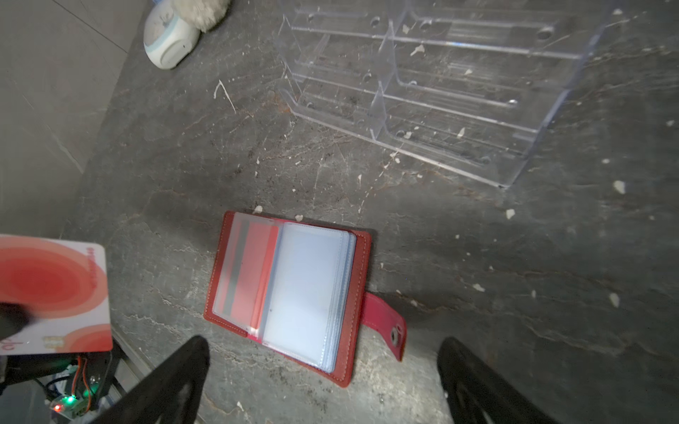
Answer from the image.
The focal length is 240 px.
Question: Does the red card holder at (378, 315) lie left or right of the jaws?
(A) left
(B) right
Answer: B

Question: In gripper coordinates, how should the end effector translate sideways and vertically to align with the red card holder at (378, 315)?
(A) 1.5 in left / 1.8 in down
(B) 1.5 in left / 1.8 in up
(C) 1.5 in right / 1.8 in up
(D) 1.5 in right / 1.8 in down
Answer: D

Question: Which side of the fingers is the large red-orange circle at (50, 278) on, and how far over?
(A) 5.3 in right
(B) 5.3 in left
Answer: B

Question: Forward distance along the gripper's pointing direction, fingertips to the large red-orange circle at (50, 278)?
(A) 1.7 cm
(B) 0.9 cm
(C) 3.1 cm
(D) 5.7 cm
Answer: C

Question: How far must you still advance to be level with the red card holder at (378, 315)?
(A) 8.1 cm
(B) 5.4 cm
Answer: B

